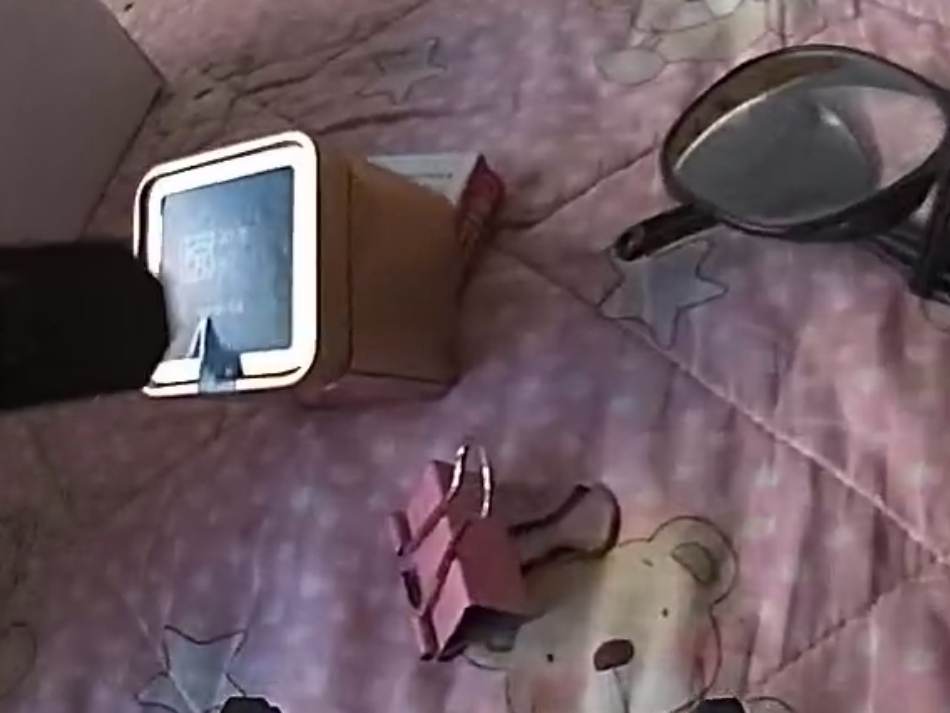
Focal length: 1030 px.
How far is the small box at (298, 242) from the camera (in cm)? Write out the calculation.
Actual span ≈ 4.7 cm
Endpoints: (298, 134), (298, 392)
Span in the image = 392 − 134 = 258 px
Distance = focal length × actual span / span in the image = 1030 × 4.7 / 258 = 18.8 cm
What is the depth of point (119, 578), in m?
0.233
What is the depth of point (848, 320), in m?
0.189
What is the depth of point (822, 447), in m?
0.178
